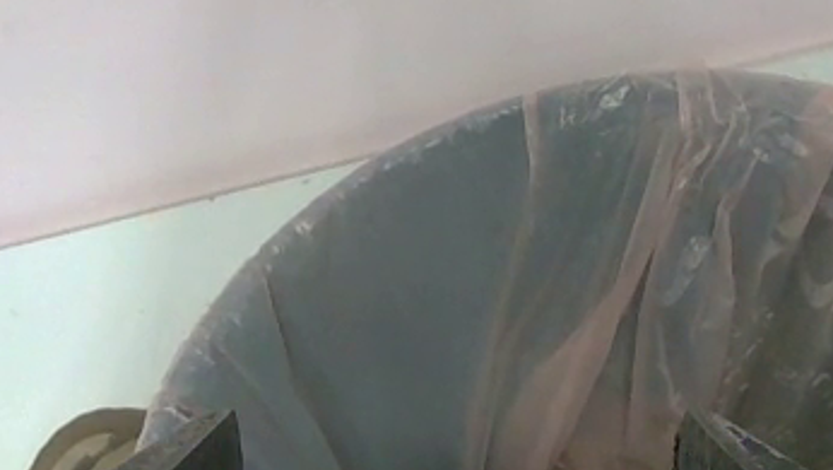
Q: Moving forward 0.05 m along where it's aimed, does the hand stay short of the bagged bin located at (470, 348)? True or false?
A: True.
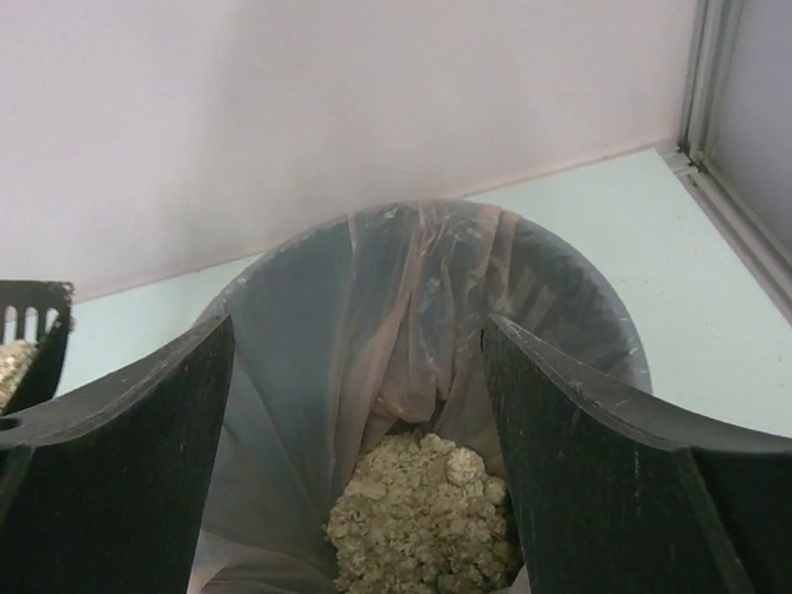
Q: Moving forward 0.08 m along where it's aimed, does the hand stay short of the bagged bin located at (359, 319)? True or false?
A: True.
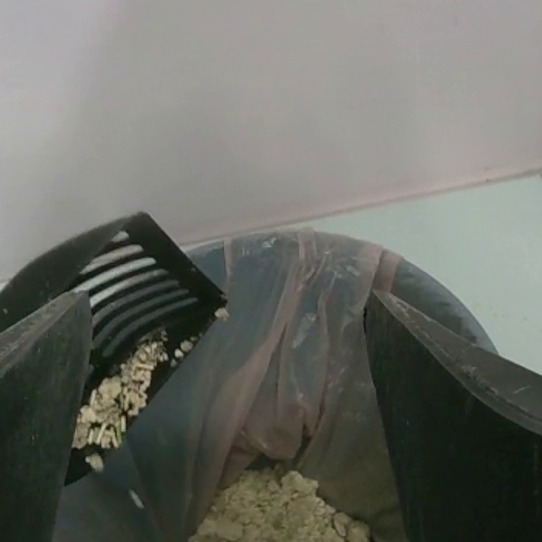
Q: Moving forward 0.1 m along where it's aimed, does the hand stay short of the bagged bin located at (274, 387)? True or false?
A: False.
